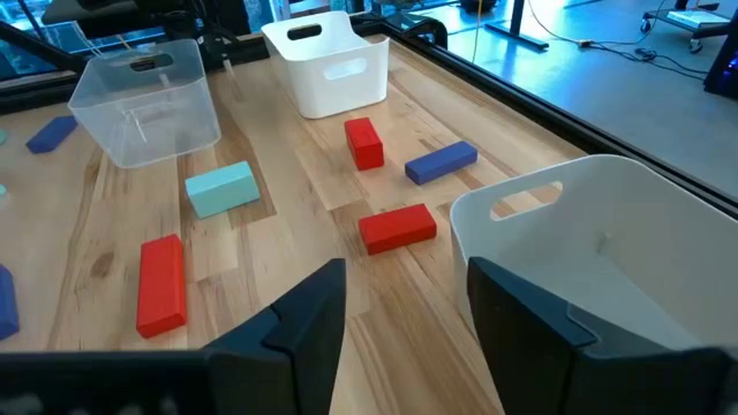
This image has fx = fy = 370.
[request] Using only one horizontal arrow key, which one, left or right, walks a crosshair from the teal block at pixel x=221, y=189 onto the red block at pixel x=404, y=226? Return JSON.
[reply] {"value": "right"}
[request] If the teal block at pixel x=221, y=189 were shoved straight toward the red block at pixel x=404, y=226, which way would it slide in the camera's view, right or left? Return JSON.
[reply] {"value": "right"}
